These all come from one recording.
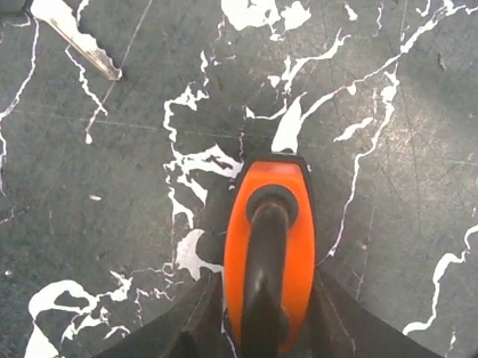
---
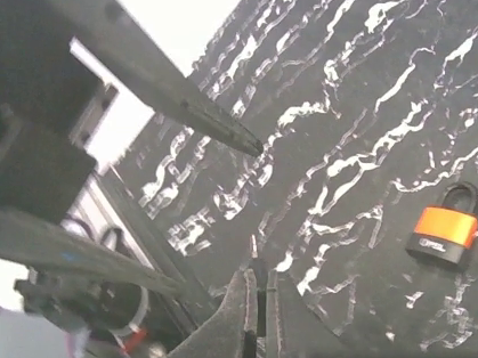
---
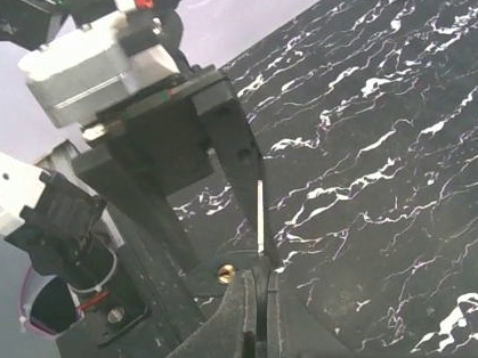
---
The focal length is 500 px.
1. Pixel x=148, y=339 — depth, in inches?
21.1 inches
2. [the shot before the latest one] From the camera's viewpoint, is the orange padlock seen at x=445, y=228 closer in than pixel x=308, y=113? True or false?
true
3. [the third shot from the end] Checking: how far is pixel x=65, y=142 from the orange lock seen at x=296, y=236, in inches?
3.1 inches
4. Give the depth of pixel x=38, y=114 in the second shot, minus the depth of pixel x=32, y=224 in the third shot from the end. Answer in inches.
2.4 inches
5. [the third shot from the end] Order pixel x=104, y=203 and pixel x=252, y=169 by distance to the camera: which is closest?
pixel x=252, y=169
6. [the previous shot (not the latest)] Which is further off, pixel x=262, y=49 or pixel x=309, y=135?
pixel x=262, y=49
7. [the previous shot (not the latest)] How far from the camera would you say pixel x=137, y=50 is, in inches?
8.0 inches
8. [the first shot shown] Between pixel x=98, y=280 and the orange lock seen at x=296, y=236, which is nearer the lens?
the orange lock seen at x=296, y=236
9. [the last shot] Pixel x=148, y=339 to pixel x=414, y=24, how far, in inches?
22.6 inches
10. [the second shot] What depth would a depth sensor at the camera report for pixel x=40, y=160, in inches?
8.8 inches
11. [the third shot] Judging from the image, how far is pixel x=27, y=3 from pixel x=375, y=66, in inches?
20.2 inches
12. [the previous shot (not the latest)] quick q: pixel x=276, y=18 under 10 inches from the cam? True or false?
false
